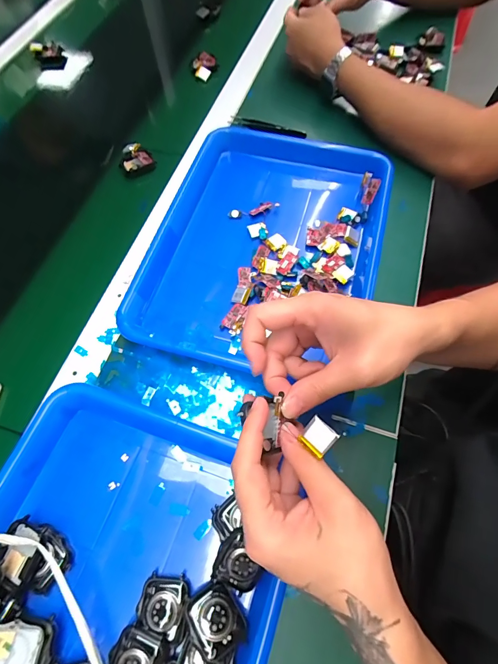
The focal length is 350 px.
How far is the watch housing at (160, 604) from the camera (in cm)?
27.2
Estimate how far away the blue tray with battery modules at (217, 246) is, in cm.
42.0
